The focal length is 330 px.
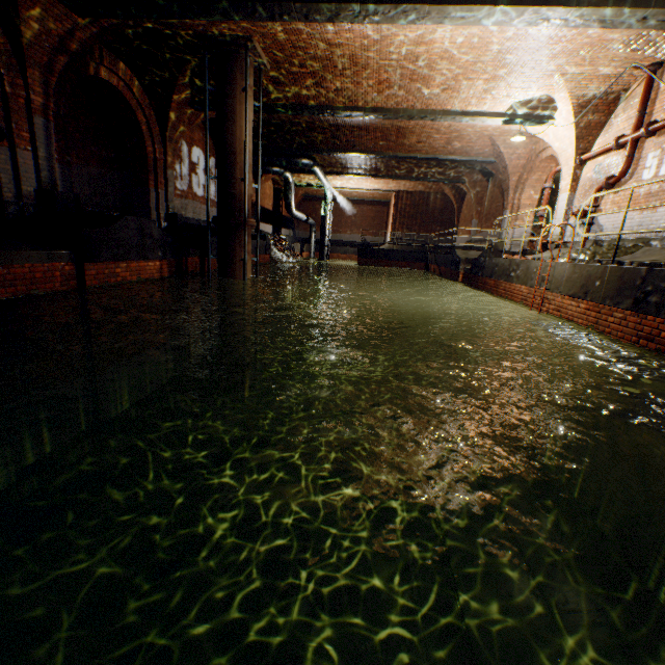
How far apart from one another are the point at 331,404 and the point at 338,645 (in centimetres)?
730

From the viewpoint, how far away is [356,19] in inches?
257

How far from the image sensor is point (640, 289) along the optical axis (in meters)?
5.12

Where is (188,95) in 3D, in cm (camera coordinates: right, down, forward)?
(-478, -788, 1104)

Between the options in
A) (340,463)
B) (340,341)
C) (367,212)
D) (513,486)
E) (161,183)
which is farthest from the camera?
(367,212)

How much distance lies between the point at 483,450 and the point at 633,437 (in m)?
3.74

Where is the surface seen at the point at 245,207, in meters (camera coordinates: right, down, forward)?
(-2.38, -3.44, 9.13)

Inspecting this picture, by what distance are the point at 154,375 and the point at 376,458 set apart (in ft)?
20.9

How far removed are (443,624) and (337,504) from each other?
2.82m

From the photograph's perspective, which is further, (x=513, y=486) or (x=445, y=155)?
(x=445, y=155)

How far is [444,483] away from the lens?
24.8ft

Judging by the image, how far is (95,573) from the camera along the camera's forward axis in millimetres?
4992

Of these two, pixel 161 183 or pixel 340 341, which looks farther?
pixel 340 341

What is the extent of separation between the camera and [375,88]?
999cm

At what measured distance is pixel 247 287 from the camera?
1014 centimetres

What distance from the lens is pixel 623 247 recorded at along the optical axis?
8.37 metres

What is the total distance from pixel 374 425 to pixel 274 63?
10.9 meters

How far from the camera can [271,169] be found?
738 inches

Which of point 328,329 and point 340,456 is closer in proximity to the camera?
point 340,456

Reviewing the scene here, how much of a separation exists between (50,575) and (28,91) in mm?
9280

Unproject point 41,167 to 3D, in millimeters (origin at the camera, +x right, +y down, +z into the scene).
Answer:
(-6615, -3738, 7547)

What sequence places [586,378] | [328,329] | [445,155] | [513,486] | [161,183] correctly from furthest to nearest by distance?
1. [328,329]
2. [445,155]
3. [161,183]
4. [513,486]
5. [586,378]

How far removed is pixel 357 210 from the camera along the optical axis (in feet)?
115
